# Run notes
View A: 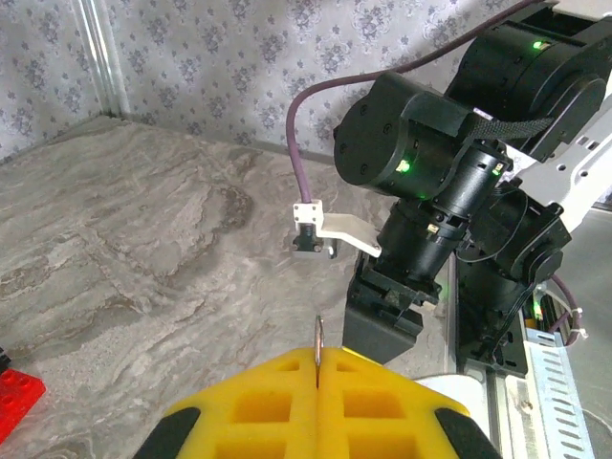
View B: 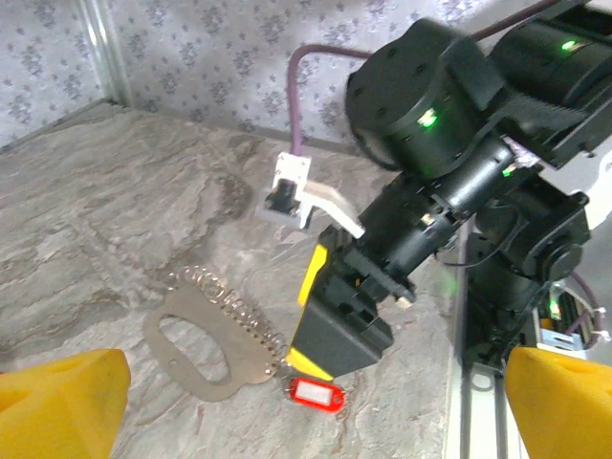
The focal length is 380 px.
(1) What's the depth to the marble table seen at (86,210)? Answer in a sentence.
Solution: The marble table seen at (86,210) has a depth from the camera of 499 millimetres.
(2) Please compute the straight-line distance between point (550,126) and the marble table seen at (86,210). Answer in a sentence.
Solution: As the crow flies, point (550,126) to the marble table seen at (86,210) is 525 millimetres.
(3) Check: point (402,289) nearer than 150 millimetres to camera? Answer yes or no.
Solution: no
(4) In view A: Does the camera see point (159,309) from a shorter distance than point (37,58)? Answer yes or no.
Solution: yes
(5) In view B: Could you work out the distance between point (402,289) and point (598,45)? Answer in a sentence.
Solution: The distance separating point (402,289) and point (598,45) is roughly 175 millimetres.
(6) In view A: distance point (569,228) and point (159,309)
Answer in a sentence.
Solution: The distance of point (569,228) from point (159,309) is about 427 millimetres.
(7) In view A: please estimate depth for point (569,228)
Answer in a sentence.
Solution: Point (569,228) appears at a camera distance of 355 millimetres.
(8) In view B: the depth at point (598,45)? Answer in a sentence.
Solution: The camera sees point (598,45) at a depth of 204 millimetres.
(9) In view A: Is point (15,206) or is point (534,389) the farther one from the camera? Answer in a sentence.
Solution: Of the pair point (15,206) and point (534,389), the one farther out is point (15,206).
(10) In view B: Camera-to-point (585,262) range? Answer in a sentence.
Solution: The range from the camera to point (585,262) is 474 millimetres.
